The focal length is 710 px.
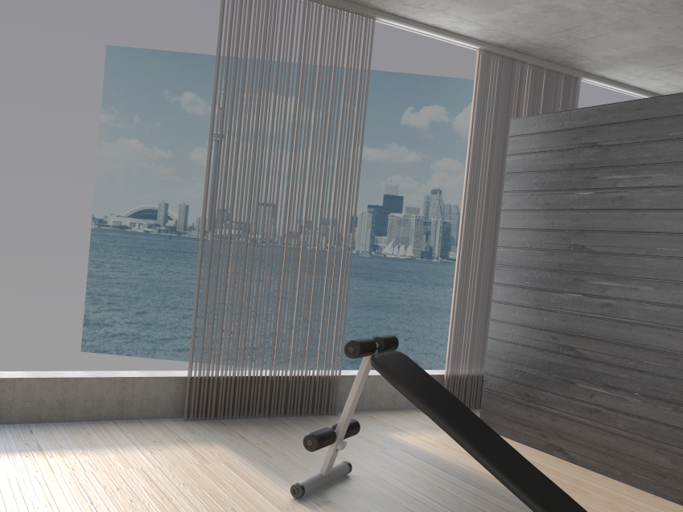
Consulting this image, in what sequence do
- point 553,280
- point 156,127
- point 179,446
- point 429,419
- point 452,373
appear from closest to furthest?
point 179,446 → point 553,280 → point 429,419 → point 452,373 → point 156,127

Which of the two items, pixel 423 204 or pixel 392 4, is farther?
pixel 423 204

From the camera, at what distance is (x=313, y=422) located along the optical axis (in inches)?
182

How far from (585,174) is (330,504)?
252cm

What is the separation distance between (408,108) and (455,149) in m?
3.01

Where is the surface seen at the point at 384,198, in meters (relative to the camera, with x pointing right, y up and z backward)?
(2.07, 2.72, -34.17)

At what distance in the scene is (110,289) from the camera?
1335 inches

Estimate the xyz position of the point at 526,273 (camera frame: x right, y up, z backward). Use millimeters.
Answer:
(1211, -117, -4704)

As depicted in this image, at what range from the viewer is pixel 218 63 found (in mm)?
4331

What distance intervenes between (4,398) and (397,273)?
3066 centimetres

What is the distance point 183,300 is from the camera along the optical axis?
112ft

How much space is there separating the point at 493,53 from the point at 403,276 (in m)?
28.9

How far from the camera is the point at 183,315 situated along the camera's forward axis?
112ft

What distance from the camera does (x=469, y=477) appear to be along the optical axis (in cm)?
377

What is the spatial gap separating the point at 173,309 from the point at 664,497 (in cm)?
3181

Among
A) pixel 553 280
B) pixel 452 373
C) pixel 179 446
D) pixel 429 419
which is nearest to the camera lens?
pixel 179 446

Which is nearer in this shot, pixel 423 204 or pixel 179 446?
pixel 179 446

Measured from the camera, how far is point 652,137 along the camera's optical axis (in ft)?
13.1

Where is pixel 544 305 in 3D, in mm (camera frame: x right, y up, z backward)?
(1285, -317, -4554)

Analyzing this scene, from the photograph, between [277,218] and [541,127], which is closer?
[541,127]

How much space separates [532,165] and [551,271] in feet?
2.39

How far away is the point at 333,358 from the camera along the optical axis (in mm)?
4872

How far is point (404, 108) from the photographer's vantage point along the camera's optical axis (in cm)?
3414
